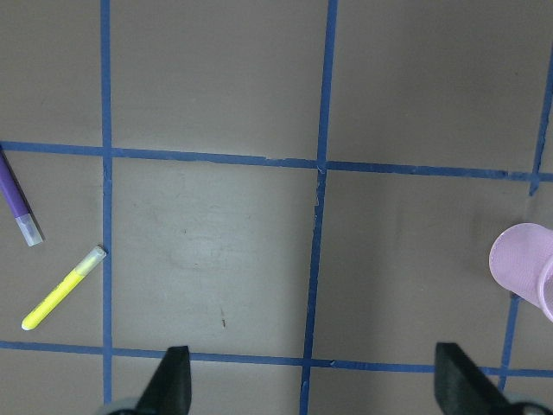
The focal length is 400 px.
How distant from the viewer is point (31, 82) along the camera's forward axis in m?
0.44

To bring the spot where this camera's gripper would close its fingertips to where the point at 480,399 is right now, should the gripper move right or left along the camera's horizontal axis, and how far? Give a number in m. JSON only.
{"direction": "right", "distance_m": 0.044}

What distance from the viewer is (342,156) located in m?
0.45

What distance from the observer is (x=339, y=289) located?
0.47 m

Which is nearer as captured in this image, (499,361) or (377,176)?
(377,176)

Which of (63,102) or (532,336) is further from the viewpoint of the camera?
(532,336)

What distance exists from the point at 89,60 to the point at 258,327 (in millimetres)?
354

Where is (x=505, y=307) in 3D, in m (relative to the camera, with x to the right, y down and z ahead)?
(0.268, 0.117, 0.474)

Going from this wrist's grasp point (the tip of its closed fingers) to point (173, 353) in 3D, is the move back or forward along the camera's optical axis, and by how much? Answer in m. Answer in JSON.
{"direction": "back", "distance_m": 0.022}

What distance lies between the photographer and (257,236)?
46.2 centimetres

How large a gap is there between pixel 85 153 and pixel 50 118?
0.05 m

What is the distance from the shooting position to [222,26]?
427mm

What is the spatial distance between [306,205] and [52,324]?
335 mm

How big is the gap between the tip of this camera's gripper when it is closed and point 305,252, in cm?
30.5

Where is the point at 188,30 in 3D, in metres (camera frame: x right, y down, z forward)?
(-0.096, -0.191, 0.428)

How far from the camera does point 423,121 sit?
44.2 cm

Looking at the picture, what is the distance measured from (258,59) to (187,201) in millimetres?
176

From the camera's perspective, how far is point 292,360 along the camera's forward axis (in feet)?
1.59

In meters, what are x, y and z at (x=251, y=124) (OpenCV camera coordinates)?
(-0.031, -0.093, 0.443)

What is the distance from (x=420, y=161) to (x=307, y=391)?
1.005 feet

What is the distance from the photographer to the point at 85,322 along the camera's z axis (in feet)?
1.57

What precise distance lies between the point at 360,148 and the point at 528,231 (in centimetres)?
20.4

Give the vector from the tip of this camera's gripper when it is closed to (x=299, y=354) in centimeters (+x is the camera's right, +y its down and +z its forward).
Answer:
(1.2, 11.8, 32.4)

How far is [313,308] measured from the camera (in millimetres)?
475

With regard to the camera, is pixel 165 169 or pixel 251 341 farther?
pixel 251 341
